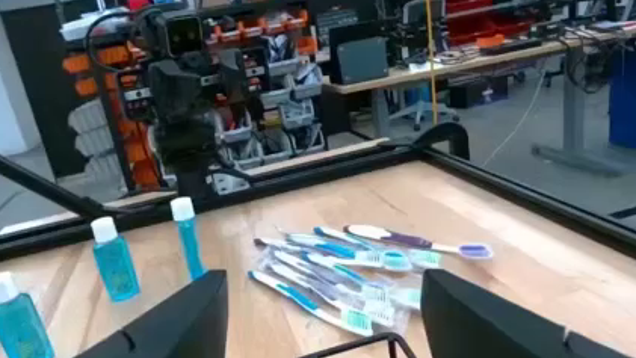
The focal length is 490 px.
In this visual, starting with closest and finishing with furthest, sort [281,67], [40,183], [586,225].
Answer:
1. [586,225]
2. [40,183]
3. [281,67]

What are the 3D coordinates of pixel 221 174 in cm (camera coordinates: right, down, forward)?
(-15.8, -0.7, 78.0)

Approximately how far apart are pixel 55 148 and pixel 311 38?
9.918 ft

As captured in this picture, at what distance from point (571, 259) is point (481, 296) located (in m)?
0.42

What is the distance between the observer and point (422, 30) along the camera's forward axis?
289.2cm

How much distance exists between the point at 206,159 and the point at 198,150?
0.063 feet

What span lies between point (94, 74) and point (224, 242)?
7.534 ft

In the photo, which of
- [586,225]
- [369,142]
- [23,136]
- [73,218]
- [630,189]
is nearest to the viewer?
[586,225]

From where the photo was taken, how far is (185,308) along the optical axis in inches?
3.11

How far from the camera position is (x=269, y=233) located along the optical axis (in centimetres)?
61.9

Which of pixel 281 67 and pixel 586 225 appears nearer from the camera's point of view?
pixel 586 225

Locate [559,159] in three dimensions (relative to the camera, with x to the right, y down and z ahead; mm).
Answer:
(1481, -116, 3135)

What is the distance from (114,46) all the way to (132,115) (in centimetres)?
219.9

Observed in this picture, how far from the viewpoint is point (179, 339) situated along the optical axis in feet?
0.22

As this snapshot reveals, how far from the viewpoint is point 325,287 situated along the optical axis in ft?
1.49

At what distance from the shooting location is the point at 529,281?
42.9 centimetres

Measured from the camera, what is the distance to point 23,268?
2.087 feet

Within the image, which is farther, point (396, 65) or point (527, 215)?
point (396, 65)

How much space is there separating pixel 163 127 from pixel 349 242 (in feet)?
1.03

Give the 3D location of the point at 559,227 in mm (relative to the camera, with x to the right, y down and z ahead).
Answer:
(245, 50, 515)

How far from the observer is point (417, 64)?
8.556 ft

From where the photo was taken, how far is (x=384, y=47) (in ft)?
7.93

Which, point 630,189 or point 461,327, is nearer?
point 461,327
